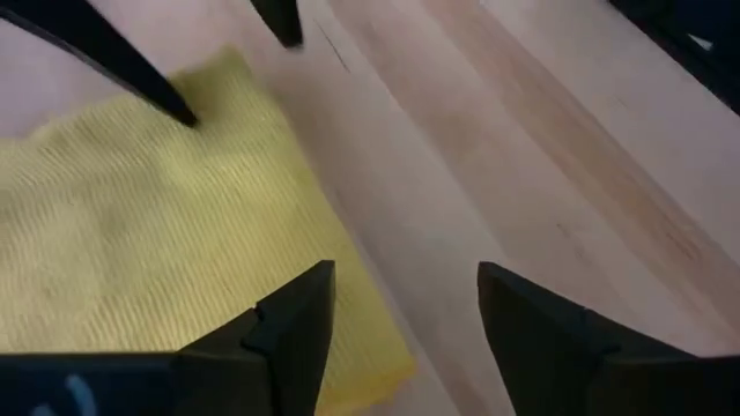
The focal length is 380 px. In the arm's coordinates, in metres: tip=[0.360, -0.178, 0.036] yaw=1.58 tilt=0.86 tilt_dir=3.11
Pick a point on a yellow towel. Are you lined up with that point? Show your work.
Yellow towel: at (165, 218)
Spot straight below the gripper: (398, 302)
Gap right in the image ≈ -0.083 m
Gap up in the image ≈ 0.026 m
Image right, in the arm's axes = (cos(yaw), sin(yaw)) = (cos(1.58), sin(1.58)) = (-0.009, 1.000)
Image up, in the arm's axes = (-sin(yaw), cos(yaw)) = (-1.000, -0.009)
Move = gap right × image right + gap up × image up = -0.083 × (-0.009, 1.000) + 0.026 × (-1.000, -0.009) = (-0.025, -0.083) m
Target = tip + move = (0.360, -0.178) + (-0.025, -0.083) = (0.335, -0.261) m
Distance to move = √((-0.025)² + (-0.083)²) = 0.087 m
Lined up (within 0.02 m)? 0.087 ≥ 0.02, so no
